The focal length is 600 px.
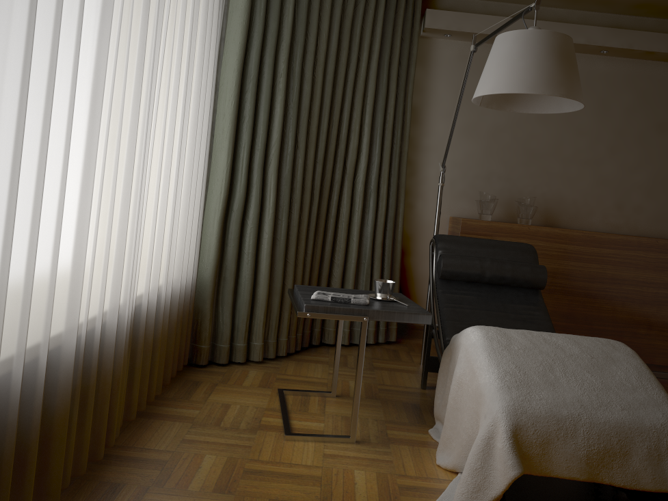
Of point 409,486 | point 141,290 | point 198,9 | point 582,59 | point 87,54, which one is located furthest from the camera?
point 582,59

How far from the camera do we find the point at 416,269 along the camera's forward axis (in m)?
4.37

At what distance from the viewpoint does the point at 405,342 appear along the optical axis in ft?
13.9

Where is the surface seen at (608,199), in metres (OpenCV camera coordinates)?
(1.98, -0.37, 4.32)

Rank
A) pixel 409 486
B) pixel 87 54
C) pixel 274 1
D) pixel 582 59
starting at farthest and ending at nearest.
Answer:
pixel 582 59
pixel 274 1
pixel 409 486
pixel 87 54

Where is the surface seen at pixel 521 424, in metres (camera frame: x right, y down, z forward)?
(0.56, 0.52, 1.86)

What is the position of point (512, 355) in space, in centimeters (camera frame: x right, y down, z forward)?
(61, 36, 211)

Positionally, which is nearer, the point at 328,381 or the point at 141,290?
the point at 141,290

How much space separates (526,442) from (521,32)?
1507mm

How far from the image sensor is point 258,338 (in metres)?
3.32

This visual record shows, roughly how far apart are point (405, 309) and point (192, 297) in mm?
1140

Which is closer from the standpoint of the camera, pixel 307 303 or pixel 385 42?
pixel 307 303

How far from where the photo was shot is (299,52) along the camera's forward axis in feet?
10.8

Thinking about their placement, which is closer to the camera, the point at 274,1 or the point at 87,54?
the point at 87,54

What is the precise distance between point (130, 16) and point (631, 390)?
1966 millimetres

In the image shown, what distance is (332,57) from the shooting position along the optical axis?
3494mm

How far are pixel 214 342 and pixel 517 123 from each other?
262 cm

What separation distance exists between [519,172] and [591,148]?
542 mm

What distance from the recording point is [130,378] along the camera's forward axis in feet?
7.54

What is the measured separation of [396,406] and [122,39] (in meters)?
2.00

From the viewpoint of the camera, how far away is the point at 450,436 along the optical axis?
2.28 meters

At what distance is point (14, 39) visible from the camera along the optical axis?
3.95 ft

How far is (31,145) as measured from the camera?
1.33 m
